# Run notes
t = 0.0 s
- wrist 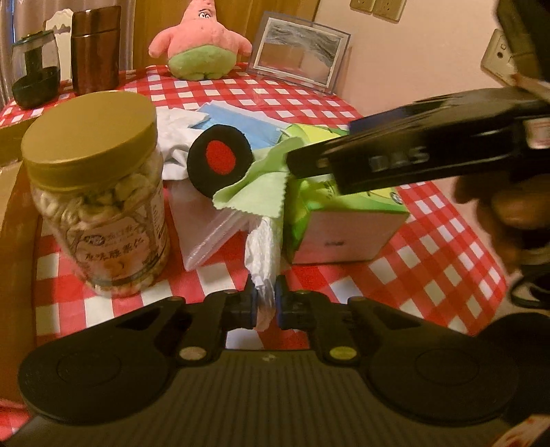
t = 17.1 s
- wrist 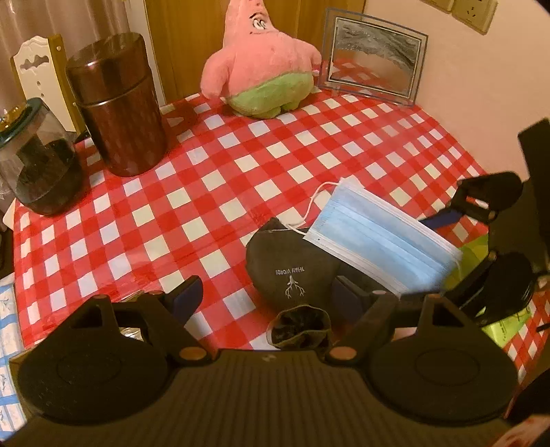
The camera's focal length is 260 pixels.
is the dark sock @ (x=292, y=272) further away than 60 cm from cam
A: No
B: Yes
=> A: No
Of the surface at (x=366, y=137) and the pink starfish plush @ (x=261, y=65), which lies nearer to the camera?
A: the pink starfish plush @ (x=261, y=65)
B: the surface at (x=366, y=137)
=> A: the pink starfish plush @ (x=261, y=65)
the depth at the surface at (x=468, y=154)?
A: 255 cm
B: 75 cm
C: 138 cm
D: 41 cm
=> D: 41 cm
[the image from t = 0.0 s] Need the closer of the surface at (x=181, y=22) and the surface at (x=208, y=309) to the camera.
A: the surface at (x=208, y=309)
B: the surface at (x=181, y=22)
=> A: the surface at (x=208, y=309)
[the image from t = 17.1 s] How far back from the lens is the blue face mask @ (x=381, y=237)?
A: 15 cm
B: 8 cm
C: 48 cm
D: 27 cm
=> D: 27 cm
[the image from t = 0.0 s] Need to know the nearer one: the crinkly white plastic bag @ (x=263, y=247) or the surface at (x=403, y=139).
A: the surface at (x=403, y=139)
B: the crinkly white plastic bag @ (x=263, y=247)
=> A: the surface at (x=403, y=139)
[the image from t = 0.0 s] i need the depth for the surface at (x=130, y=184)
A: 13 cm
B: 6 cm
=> A: 13 cm
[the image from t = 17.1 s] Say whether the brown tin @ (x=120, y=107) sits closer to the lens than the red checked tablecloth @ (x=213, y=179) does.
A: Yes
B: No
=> A: Yes
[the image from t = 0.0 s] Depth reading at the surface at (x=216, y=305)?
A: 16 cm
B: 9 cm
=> B: 9 cm
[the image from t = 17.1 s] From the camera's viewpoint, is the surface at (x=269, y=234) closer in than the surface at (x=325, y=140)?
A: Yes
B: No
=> A: Yes
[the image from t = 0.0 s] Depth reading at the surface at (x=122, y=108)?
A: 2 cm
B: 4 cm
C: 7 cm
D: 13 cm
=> D: 13 cm
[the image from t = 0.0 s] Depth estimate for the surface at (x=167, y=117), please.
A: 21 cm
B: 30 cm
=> B: 30 cm
